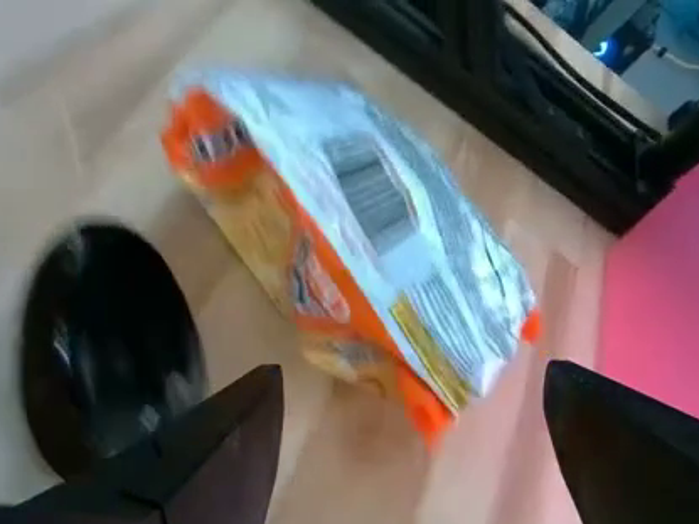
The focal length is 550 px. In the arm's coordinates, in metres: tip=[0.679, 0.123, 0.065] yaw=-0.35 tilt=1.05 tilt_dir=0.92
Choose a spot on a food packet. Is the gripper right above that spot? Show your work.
Food packet: pixel (362, 236)
Where the gripper would land: (315, 478)
Error right in the image ≈ -0.014 m, ignoring height (the point only appears right of the landing spot because of the viewpoint)
Error up in the image ≈ 0.038 m
Image right, in the arm's axes = (cos(yaw), sin(yaw)) = (cos(-0.35), sin(-0.35)) = (0.939, -0.343)
Image up, in the arm's axes = (-sin(yaw), cos(yaw)) = (0.343, 0.939)
Move = error right × image right + error up × image up = -0.014 × (0.939, -0.343) + 0.038 × (0.343, 0.939) = (0.000, 0.040) m
Target = tip + move = (0.679, 0.123) + (0.000, 0.040) = (0.679, 0.163) m
Distance to move = √(0.000² + 0.040²) = 0.040 m
Lined up (within 0.02 m)? 0.040 ≥ 0.02, so no
